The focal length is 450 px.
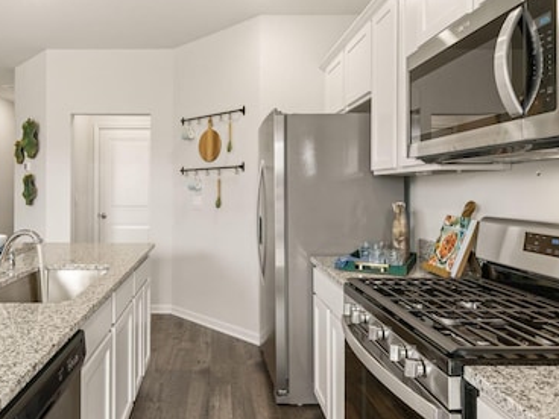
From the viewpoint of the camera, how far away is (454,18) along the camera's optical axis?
4.89ft

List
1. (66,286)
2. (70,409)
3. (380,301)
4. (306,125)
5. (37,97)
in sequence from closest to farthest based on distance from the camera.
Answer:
(70,409) < (380,301) < (66,286) < (306,125) < (37,97)

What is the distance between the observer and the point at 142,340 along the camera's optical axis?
240cm

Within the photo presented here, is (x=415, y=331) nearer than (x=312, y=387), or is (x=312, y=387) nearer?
(x=415, y=331)

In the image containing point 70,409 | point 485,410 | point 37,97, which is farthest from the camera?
point 37,97

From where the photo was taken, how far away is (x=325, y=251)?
8.35ft

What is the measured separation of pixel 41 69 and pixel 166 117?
4.64 feet

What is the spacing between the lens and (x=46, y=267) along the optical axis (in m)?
2.03

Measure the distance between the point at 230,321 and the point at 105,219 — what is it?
230cm

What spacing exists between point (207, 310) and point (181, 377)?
1208 mm

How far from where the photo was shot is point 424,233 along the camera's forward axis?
2559mm

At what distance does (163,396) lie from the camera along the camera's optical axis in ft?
8.48

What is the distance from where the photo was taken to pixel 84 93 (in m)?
4.34

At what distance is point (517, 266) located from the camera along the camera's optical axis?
1.59m

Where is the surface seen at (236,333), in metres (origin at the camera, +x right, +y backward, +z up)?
(-0.38, -3.79, -1.03)

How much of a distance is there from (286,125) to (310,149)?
0.19 m

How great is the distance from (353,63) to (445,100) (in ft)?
4.55

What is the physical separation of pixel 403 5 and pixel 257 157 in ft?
5.80

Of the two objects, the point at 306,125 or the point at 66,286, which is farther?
the point at 306,125

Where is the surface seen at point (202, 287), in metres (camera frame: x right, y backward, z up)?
(-0.73, -4.15, -0.72)

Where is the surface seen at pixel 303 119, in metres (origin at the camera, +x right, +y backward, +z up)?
(0.12, -2.51, 0.50)

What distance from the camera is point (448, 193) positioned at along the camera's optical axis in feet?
7.56

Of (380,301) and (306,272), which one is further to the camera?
(306,272)
